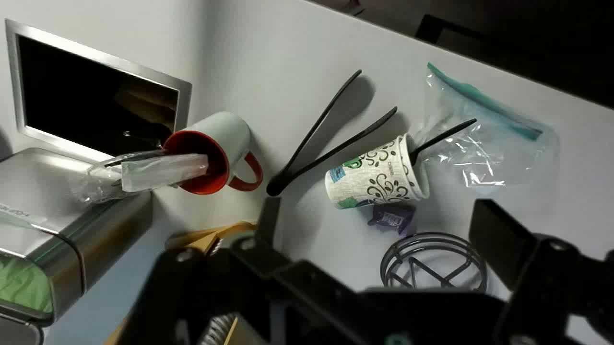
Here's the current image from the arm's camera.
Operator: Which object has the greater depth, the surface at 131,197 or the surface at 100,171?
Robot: surface at 131,197
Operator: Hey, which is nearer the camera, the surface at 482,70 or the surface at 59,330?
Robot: surface at 482,70
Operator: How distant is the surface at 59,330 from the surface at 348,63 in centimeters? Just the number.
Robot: 92.6
